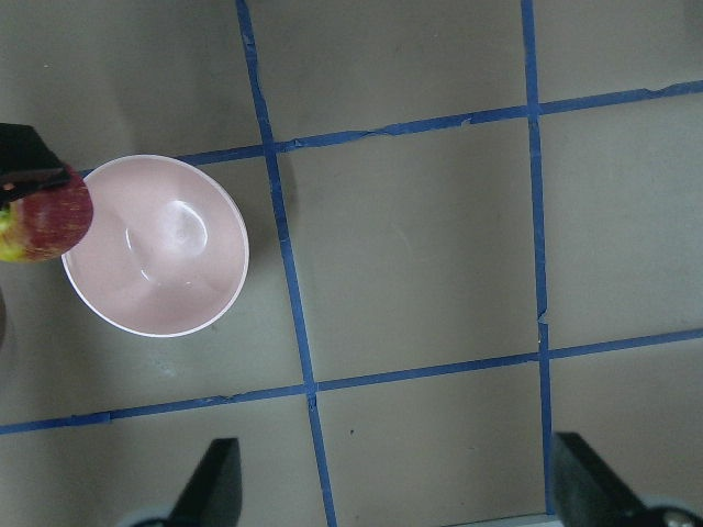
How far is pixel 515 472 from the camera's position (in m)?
0.543

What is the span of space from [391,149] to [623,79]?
21.1 centimetres

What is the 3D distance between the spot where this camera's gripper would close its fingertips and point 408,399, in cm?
36.9

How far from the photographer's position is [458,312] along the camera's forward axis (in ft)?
1.622

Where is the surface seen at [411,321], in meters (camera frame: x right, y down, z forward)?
(0.052, 0.060, 0.496)

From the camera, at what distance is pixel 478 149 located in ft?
1.494

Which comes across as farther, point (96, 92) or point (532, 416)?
point (532, 416)

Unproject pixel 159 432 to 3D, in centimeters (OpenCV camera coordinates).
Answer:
(-20.4, 17.7, 52.2)

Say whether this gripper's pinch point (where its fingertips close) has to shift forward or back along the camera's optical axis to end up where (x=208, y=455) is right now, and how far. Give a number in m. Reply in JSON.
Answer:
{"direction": "back", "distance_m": 0.026}

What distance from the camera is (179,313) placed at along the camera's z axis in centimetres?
45.3

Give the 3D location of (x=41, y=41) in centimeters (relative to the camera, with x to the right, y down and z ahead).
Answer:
(-26.8, -18.5, 42.5)

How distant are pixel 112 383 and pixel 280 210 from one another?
0.247m

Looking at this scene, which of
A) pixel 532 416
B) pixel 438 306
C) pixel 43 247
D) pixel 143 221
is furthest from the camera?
pixel 532 416

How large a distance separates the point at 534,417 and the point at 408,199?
26.6 centimetres

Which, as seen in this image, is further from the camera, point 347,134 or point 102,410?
point 102,410

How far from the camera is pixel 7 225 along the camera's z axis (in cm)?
29.3

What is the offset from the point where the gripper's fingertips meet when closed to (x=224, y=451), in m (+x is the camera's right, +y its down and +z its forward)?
(-0.046, -0.009, -0.025)

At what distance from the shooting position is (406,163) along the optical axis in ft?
1.498

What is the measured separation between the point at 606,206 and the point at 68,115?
1.610ft

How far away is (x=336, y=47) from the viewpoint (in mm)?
431

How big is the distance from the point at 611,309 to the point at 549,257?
0.085 metres

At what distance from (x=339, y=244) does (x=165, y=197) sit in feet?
0.529

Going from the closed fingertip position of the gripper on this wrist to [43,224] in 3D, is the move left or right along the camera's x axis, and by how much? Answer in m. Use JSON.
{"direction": "left", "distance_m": 0.200}

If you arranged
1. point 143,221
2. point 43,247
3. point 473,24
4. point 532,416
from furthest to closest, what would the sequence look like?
point 532,416, point 143,221, point 473,24, point 43,247

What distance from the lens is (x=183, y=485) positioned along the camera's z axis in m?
0.539

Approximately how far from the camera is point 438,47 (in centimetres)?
43.3
